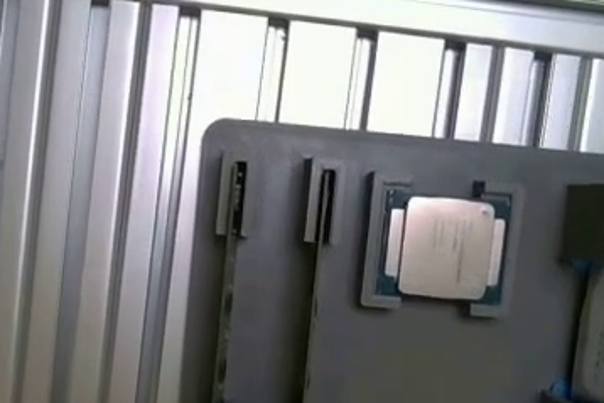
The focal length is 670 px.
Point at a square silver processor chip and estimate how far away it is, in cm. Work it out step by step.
Location: (447, 262)
Edges: (388, 242), (490, 253)
Size in the image = √((490 − 388)² + (253 − 242)²) = 103 px
Real size ≈ 4.3 cm
Depth = focal length × real size / size in the image = 670 × 4.3 / 103 = 28.0 cm
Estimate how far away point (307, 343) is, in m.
0.290
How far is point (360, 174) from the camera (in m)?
0.290
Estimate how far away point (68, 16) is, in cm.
29.6
